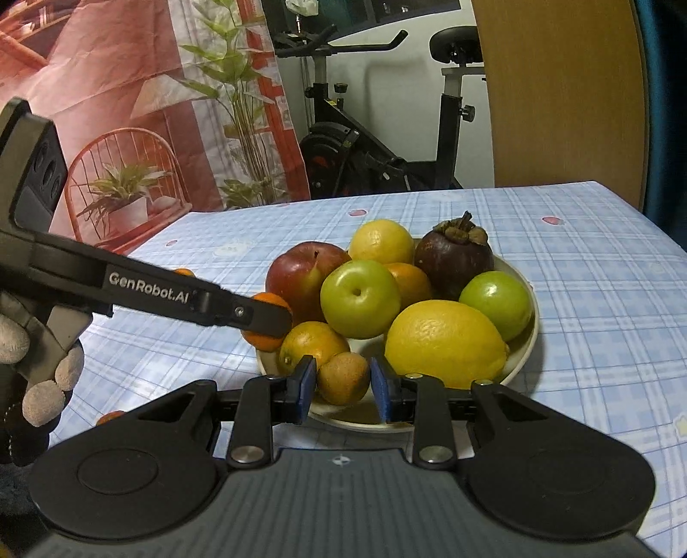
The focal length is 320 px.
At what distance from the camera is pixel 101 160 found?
72.3cm

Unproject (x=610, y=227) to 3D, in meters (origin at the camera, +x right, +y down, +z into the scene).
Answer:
(0.329, -0.069, 0.283)

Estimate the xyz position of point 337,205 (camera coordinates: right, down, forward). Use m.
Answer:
(-0.005, -0.124, 0.497)

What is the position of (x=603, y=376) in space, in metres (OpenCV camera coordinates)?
(0.167, 0.059, 0.147)

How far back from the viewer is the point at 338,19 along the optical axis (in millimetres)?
1240

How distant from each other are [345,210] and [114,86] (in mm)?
882

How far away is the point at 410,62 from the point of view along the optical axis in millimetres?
1062

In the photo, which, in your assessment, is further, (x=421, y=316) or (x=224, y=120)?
(x=224, y=120)

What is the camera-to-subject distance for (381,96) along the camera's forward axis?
4.104 ft

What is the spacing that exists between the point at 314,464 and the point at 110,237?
106.4 cm

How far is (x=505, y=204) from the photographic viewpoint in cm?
38.7

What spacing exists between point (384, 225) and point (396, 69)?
1.235m

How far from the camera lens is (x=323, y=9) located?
48.82 inches

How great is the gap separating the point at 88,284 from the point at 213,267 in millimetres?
320

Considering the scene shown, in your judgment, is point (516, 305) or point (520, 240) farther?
point (520, 240)

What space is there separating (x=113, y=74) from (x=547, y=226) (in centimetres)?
115.4

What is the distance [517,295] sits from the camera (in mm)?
167

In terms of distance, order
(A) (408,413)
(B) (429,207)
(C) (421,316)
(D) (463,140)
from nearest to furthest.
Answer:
(A) (408,413) → (C) (421,316) → (B) (429,207) → (D) (463,140)

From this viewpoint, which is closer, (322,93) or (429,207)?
(429,207)

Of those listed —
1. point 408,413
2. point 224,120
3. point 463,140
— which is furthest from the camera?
point 463,140

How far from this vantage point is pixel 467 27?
0.572 m

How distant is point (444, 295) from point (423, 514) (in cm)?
19.7

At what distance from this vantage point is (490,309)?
0.554ft
